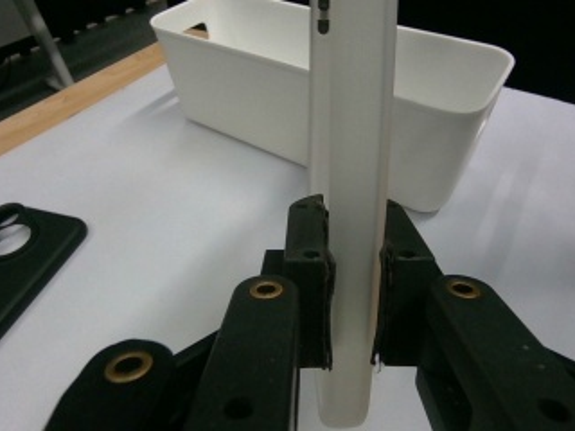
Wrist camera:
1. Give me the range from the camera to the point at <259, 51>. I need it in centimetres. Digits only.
39.5
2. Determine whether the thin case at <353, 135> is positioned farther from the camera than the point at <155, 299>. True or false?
false
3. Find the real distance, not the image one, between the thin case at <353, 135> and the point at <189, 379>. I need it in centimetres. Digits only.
4.9
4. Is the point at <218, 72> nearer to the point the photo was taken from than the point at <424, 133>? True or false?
false
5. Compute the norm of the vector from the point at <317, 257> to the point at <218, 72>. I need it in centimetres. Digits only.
27.0
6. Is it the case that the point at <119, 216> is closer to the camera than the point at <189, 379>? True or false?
false
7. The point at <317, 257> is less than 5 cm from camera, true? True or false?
false
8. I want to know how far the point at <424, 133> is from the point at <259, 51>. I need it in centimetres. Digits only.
22.7
